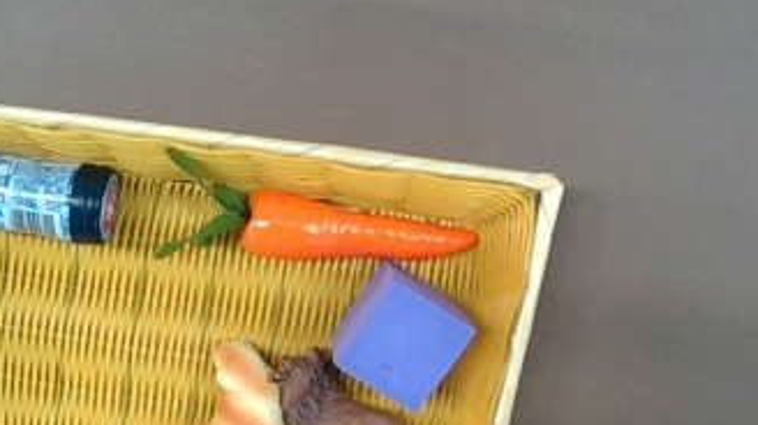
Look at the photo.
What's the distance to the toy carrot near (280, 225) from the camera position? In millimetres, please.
535 millimetres.
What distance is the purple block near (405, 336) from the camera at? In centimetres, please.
53.0 centimetres.
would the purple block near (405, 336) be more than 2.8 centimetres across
Yes.
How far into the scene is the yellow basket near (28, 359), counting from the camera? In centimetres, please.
58.9 centimetres.
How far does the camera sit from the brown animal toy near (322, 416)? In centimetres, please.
57.1 centimetres.
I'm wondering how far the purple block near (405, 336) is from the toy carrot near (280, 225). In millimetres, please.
99 millimetres.
